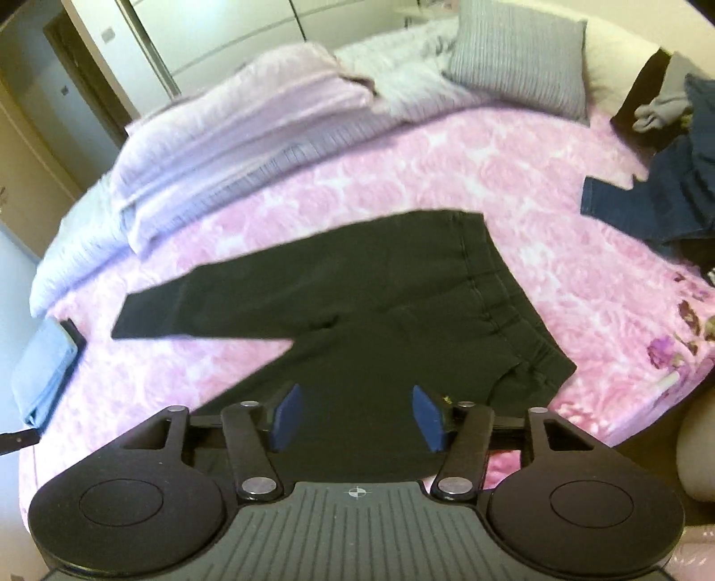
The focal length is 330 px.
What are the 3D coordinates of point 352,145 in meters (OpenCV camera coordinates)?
(-0.002, -0.405, 0.774)

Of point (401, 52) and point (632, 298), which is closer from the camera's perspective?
point (632, 298)

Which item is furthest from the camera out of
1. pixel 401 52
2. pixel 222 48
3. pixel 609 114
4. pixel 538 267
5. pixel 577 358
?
pixel 222 48

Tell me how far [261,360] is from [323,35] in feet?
6.820

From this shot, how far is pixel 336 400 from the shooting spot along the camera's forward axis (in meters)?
0.420

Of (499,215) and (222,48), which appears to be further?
(222,48)

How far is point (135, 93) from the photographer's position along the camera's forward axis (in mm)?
1456

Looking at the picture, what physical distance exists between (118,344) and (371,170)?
0.698 m

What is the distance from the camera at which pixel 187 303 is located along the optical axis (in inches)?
24.73

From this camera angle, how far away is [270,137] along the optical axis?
736 millimetres

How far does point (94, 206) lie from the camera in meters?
0.895

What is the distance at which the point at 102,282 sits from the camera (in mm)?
796

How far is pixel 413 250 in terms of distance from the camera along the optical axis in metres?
0.559

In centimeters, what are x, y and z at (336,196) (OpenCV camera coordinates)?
(-3.6, -23.2, 68.5)

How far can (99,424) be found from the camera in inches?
20.26

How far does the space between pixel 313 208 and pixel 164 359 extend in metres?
0.434

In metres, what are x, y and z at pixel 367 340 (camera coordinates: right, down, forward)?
(0.020, 0.048, 0.476)

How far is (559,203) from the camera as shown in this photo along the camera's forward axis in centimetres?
54.8

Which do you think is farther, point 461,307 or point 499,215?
point 499,215

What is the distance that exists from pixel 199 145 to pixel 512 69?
0.838m

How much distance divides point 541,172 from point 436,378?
0.510 meters

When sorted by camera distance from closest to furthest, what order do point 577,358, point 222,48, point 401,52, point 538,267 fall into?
point 577,358, point 538,267, point 401,52, point 222,48

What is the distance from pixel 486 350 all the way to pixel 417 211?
305 millimetres
